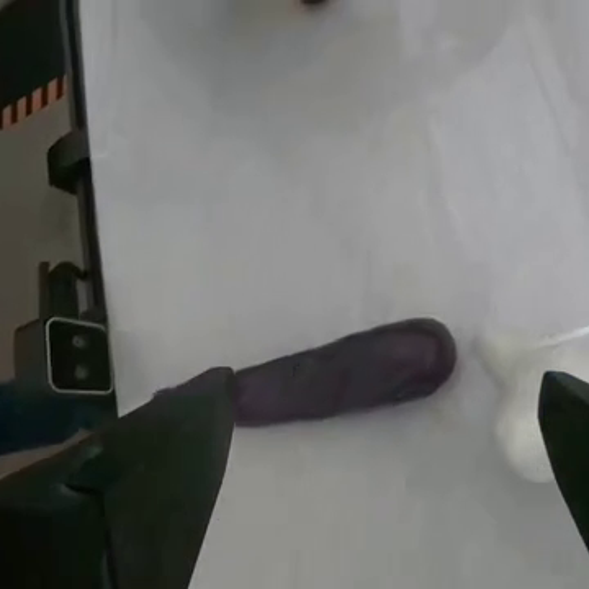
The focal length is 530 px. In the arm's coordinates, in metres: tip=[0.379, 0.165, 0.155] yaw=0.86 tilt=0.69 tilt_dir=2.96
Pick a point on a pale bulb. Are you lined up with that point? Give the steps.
Pale bulb: at (521, 416)
Spot straight below the gripper: (490, 406)
Gap right in the image ≈ 0.014 m
Gap up in the image ≈ -0.004 m
Image right, in the arm's axes = (cos(yaw), sin(yaw)) = (cos(0.86), sin(0.86)) = (0.652, 0.758)
Image up, in the arm's axes = (-sin(yaw), cos(yaw)) = (-0.758, 0.652)
Move = gap right · image right + gap up · image up = 0.014 · (0.652, 0.758) + (-0.004) · (-0.758, 0.652) = (0.012, 0.008) m
Target = tip + move = (0.379, 0.165) + (0.012, 0.008) = (0.391, 0.173) m
Distance to move = √(0.012² + 0.008²) = 0.014 m
Lined up (within 0.02 m)? 0.014 < 0.02, so yes
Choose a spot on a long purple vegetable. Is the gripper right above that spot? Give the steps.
Long purple vegetable: at (341, 372)
Spot straight below the gripper: (490, 406)
Gap right in the image ≈ -0.057 m
Gap up in the image ≈ 0.014 m
Image right, in the arm's axes = (cos(yaw), sin(yaw)) = (cos(0.86), sin(0.86)) = (0.652, 0.758)
Image up, in the arm's axes = (-sin(yaw), cos(yaw)) = (-0.758, 0.652)
Move = gap right · image right + gap up · image up = -0.057 · (0.652, 0.758) + 0.014 · (-0.758, 0.652) = (-0.048, -0.034) m
Target = tip + move = (0.379, 0.165) + (-0.048, -0.034) = (0.331, 0.131) m
Distance to move = √((-0.048)² + (-0.034)²) = 0.059 m
Lined up (within 0.02 m)? 0.059 ≥ 0.02, so no
